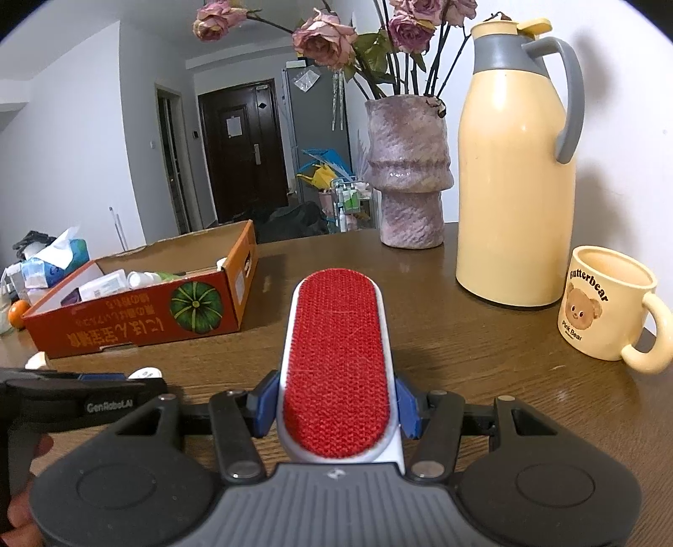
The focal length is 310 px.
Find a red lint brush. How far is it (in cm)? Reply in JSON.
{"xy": [336, 361], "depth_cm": 13.3}
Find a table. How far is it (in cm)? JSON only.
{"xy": [483, 361], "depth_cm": 23.5}
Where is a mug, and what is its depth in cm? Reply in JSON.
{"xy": [606, 309], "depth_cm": 18.4}
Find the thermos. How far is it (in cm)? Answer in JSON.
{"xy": [515, 168], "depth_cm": 23.8}
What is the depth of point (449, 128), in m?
0.78
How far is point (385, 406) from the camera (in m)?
0.12
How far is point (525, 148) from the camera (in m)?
0.22
